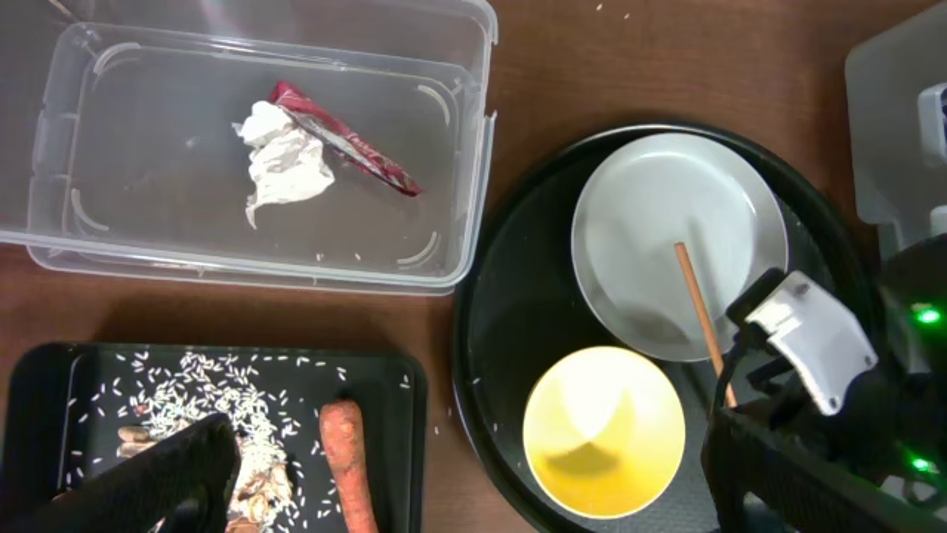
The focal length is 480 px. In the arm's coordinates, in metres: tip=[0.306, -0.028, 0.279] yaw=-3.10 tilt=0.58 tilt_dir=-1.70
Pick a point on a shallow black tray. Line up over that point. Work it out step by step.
Shallow black tray: pixel (64, 370)
Spot straight below the gripper: (432, 351)
Gap right in the image ≈ -0.262 m
Gap up in the image ≈ -0.014 m
Image right, in the arm's axes = (cos(yaw), sin(yaw)) = (cos(-3.10), sin(-3.10)) = (-0.999, -0.042)
Image up, in the arm's axes = (-sin(yaw), cos(yaw)) = (0.042, -0.999)
Move = gap right × image right + gap up × image up = -0.262 × (-0.999, -0.042) + (-0.014) × (0.042, -0.999) = (0.261, 0.025) m
Goal = tip + move = (0.306, -0.028) + (0.261, 0.025) = (0.567, -0.003) m
Distance to move = √(0.261² + 0.025²) = 0.262 m
Lined up to begin with (within 0.02 m)? 0.262 ≥ 0.02, so no
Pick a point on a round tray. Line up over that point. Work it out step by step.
Round tray: pixel (524, 320)
Spot straight below the gripper: (432, 351)
Gap right in the image ≈ 0.073 m
Gap up in the image ≈ 0.025 m
Image right, in the arm's axes = (cos(yaw), sin(yaw)) = (cos(-3.10), sin(-3.10)) = (-0.999, -0.042)
Image up, in the arm's axes = (-sin(yaw), cos(yaw)) = (0.042, -0.999)
Move = gap right × image right + gap up × image up = 0.073 × (-0.999, -0.042) + 0.025 × (0.042, -0.999) = (-0.072, -0.028) m
Goal = tip + move = (0.306, -0.028) + (-0.072, -0.028) = (0.234, -0.056) m
Distance to move = √((-0.072)² + (-0.028)²) = 0.077 m
Lined up to begin with (within 0.02 m)? 0.077 ≥ 0.02, so no
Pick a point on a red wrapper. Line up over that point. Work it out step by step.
Red wrapper: pixel (314, 119)
Spot straight below the gripper: (432, 351)
Gap right in the image ≈ -0.090 m
Gap up in the image ≈ 0.170 m
Image right, in the arm's axes = (cos(yaw), sin(yaw)) = (cos(-3.10), sin(-3.10)) = (-0.999, -0.042)
Image up, in the arm's axes = (-sin(yaw), cos(yaw)) = (0.042, -0.999)
Move = gap right × image right + gap up × image up = -0.090 × (-0.999, -0.042) + 0.170 × (0.042, -0.999) = (0.097, -0.166) m
Goal = tip + move = (0.306, -0.028) + (0.097, -0.166) = (0.403, -0.194) m
Distance to move = √(0.097² + (-0.166)²) = 0.192 m
Lined up to begin with (within 0.02 m)? 0.192 ≥ 0.02, so no
